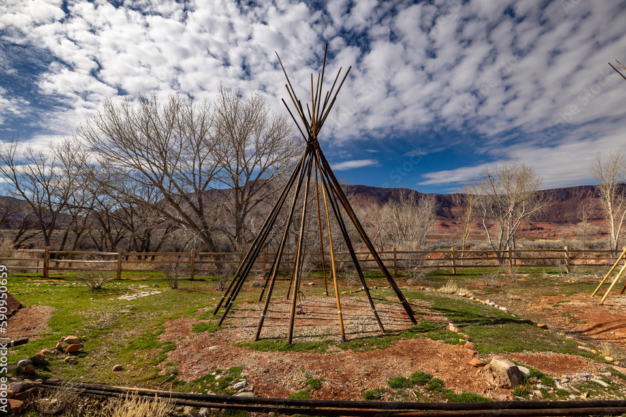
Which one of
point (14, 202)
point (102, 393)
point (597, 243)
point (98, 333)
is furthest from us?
point (597, 243)

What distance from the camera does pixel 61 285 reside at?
31.0 feet

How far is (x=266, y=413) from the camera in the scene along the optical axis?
2.90 m

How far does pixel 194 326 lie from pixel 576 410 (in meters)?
6.13

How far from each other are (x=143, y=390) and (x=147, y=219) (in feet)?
50.8

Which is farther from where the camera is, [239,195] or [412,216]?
[412,216]

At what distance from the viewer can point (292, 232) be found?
47.5ft

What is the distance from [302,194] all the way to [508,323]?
527 inches

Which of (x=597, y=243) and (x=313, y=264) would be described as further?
(x=597, y=243)

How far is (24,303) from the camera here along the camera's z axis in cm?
676

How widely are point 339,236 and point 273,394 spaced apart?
13.4 m

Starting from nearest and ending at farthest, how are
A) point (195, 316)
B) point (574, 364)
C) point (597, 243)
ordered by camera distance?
point (574, 364), point (195, 316), point (597, 243)

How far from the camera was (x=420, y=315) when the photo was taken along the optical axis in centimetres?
624

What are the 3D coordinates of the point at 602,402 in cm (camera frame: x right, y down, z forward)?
(313, 211, 283)

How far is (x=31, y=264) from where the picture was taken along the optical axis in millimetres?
14269

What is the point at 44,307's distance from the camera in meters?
6.44

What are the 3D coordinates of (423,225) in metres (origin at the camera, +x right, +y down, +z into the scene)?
(14.11, 2.10, 33.06)

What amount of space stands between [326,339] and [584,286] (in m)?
10.9

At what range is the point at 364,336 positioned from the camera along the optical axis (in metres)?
4.95

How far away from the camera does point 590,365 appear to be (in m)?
3.86

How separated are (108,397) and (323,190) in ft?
15.0

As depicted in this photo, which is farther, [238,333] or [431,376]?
[238,333]

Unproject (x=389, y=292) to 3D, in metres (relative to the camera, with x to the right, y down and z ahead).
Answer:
(2.60, 2.84, 8.87)
